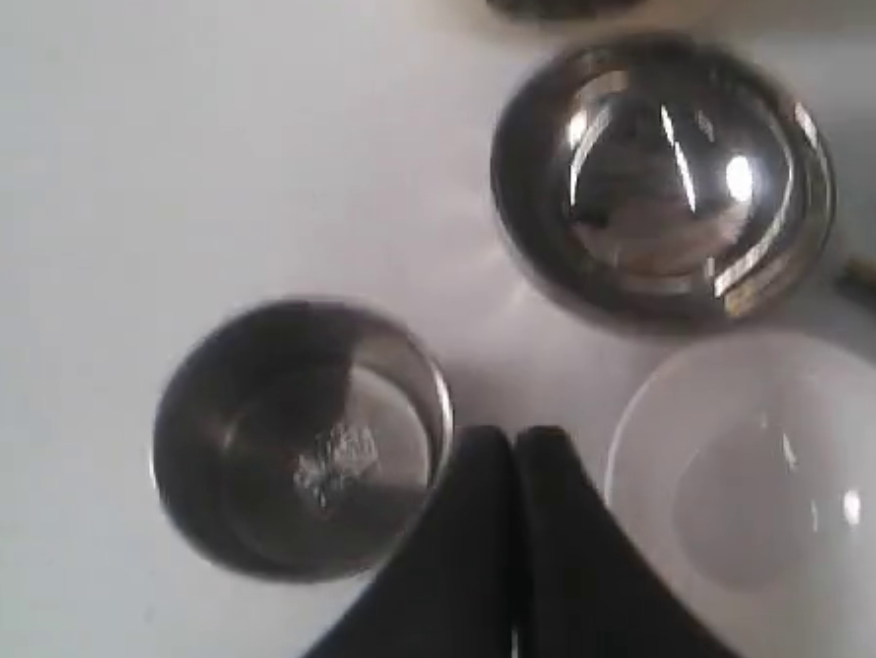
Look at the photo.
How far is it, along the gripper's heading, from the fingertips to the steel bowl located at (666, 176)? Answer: 9.5 inches.
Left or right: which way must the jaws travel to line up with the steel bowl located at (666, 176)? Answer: Right.
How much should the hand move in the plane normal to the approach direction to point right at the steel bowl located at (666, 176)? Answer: Right by 2.4 inches / down by 1.2 inches.
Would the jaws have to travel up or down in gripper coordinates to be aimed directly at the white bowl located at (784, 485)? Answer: Down.
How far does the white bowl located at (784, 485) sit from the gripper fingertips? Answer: 10.5 inches.
